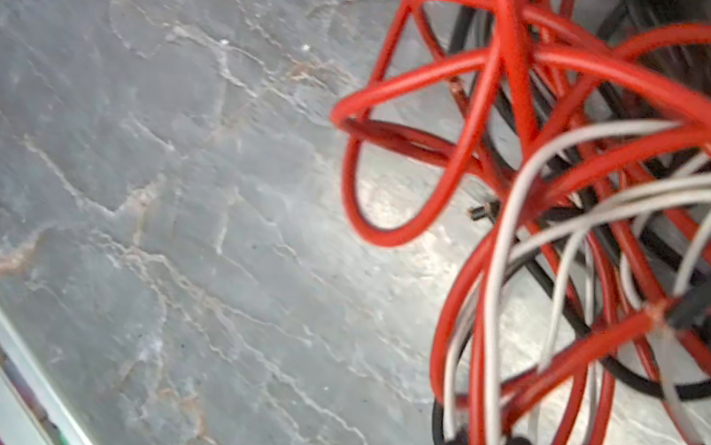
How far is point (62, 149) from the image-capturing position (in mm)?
263

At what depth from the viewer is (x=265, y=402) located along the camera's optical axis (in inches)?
8.61

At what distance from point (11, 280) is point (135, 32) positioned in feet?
0.382

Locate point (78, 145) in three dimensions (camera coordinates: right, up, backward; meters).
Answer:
(-0.103, 0.030, -0.257)

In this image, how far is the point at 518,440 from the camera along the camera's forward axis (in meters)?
0.092

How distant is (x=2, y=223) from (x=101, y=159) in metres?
0.065

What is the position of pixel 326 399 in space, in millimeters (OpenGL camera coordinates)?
(-6, -51, -205)

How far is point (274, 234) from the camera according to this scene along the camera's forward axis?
0.686ft

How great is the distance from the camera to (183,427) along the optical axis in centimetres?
24.1

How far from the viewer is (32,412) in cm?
29.4

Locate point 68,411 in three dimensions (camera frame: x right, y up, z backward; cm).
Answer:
(-10.8, -6.7, -27.8)

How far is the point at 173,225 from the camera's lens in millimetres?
234

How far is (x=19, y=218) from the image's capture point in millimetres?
281

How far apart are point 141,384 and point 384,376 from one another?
10.5cm

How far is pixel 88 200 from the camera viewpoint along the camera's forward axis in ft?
0.844

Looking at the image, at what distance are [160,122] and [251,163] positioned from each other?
4.3cm

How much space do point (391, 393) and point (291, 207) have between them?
63 millimetres
